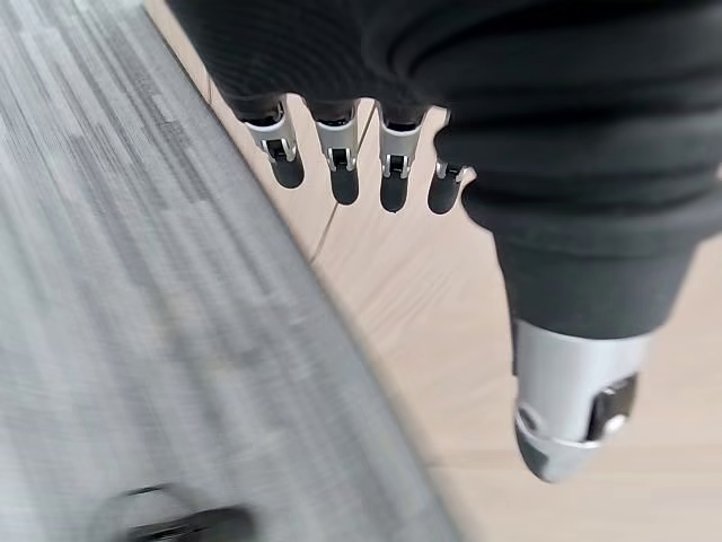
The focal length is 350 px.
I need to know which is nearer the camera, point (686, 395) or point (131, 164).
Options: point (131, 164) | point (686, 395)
point (686, 395)
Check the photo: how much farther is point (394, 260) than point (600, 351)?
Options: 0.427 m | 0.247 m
0.427 m
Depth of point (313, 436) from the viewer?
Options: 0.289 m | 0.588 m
0.588 m
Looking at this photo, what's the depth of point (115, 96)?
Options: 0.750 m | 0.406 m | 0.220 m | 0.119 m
0.750 m
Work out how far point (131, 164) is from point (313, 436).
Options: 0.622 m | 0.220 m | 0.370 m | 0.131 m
0.622 m
